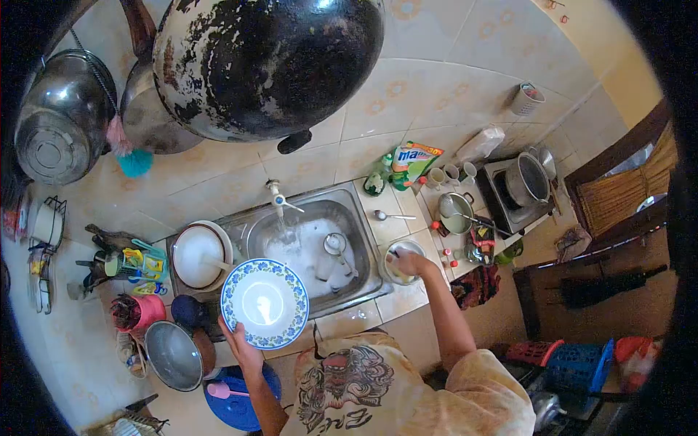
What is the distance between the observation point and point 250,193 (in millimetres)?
618

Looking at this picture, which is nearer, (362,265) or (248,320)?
(248,320)

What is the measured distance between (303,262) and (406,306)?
0.401 m

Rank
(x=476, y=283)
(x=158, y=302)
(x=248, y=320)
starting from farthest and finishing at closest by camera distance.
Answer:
(x=476, y=283), (x=158, y=302), (x=248, y=320)

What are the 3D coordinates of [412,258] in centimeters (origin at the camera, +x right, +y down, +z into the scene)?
(17.8, 10.0, 55.0)

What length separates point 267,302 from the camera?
45.3 cm

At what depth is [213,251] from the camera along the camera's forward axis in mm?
591

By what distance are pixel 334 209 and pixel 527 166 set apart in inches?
37.16

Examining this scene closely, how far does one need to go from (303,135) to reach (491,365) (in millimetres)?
512

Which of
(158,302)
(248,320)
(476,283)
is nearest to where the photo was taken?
(248,320)

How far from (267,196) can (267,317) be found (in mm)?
364

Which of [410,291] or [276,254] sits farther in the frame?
[276,254]

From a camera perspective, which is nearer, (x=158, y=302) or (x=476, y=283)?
(x=158, y=302)

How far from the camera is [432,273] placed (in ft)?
1.590

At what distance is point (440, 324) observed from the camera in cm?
44.2

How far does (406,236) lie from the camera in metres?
0.747

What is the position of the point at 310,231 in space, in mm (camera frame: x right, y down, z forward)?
(-127, 45, 854)

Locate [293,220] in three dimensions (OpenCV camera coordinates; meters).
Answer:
(-0.191, 0.004, 0.855)

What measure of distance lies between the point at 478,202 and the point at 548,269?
1539 millimetres

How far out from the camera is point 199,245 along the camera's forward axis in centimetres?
58.9

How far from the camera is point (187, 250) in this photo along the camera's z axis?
0.580 m

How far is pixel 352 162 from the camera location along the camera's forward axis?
674 millimetres

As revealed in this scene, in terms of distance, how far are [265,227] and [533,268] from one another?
2258 millimetres
